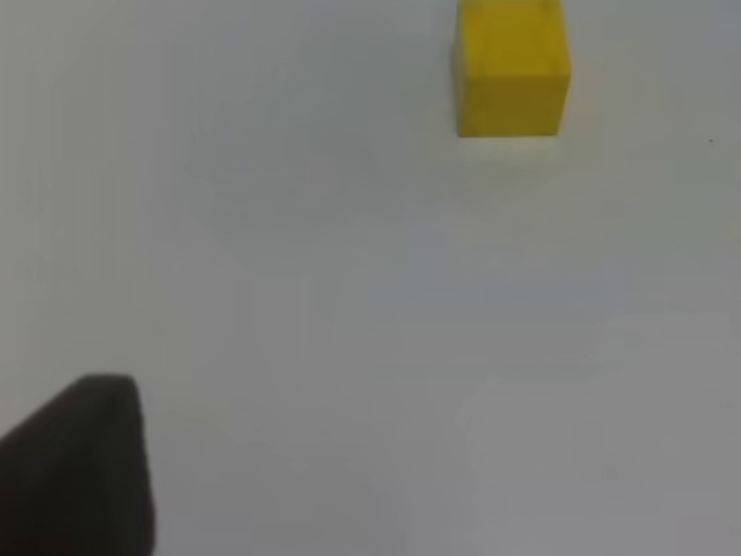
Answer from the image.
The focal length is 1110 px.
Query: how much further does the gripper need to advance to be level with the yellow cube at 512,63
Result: 0.288 m or so.
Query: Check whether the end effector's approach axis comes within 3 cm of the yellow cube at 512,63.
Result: no
